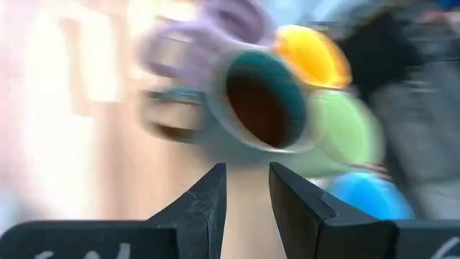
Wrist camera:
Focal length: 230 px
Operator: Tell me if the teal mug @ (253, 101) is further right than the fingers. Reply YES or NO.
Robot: YES
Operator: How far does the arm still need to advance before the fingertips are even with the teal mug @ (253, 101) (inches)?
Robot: Roughly 5.6 in ahead of the tips.
